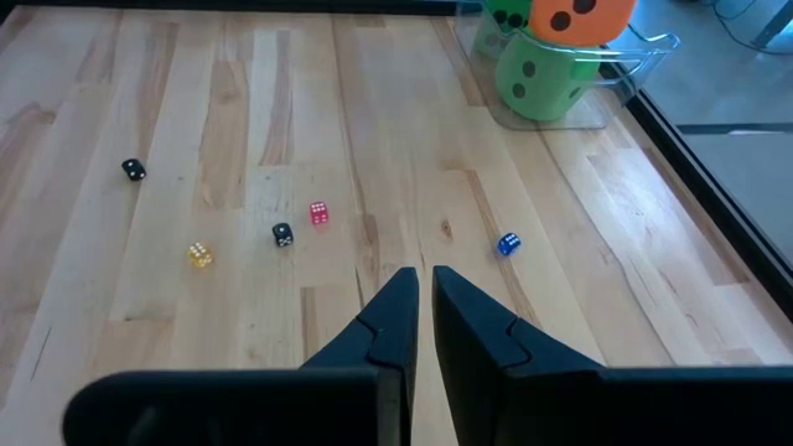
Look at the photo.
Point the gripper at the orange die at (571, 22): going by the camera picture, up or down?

up

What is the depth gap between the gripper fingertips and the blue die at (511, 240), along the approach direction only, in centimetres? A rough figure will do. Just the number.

22

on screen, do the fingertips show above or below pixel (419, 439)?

above

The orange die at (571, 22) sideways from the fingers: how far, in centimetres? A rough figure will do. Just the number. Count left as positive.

-15

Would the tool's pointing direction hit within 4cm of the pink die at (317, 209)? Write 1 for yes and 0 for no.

0

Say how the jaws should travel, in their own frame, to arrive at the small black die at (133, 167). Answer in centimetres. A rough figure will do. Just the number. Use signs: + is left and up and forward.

+23, -2, +24

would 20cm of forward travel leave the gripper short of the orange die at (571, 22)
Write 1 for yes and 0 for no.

1

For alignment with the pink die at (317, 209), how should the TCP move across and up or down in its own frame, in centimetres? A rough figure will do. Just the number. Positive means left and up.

+8, -6

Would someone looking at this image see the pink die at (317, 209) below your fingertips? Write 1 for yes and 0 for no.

0

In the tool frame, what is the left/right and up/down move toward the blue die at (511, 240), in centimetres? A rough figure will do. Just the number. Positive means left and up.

-9, -8

